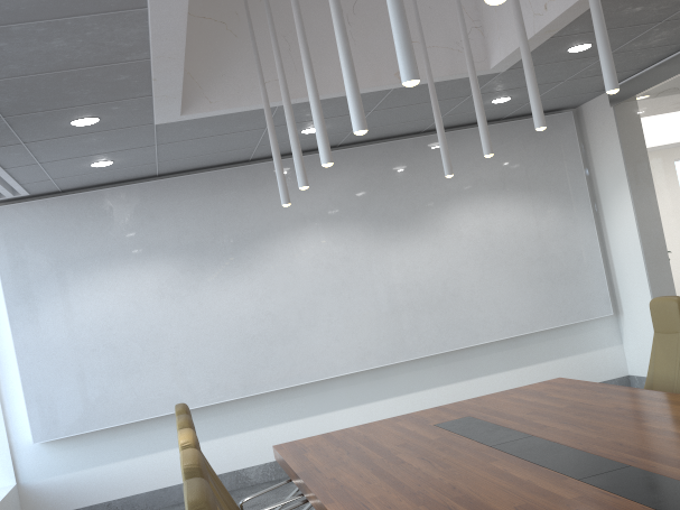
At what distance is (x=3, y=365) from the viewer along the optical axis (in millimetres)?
10611

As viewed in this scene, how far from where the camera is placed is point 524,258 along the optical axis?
37.6 ft

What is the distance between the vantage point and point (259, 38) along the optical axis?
8.04m

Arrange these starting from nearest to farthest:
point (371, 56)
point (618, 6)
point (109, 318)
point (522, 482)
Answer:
point (522, 482) < point (618, 6) < point (371, 56) < point (109, 318)

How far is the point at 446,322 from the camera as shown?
1124 centimetres

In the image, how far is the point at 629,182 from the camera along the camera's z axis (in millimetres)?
10842

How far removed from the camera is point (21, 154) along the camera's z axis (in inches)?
326

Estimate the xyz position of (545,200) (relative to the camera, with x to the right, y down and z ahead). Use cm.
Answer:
(241, -65, 1154)

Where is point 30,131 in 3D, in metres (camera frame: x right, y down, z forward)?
(-2.26, -0.90, 7.51)

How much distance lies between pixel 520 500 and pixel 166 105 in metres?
4.41

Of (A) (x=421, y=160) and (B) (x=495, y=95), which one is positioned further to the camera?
(A) (x=421, y=160)

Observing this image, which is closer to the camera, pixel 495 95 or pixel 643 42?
pixel 643 42

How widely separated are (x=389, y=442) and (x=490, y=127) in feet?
19.5

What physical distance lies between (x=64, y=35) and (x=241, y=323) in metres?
5.85

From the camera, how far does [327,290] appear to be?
11031mm

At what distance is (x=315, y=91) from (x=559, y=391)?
9.33 feet

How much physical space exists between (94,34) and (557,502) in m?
3.39

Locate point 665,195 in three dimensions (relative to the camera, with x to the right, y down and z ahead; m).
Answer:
(3.38, -0.62, 10.10)

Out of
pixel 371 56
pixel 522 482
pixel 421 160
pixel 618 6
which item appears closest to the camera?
pixel 522 482

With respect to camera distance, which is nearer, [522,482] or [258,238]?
[522,482]

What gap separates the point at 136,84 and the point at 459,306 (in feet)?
18.4

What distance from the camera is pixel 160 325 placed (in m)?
10.7

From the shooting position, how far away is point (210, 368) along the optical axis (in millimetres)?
10758
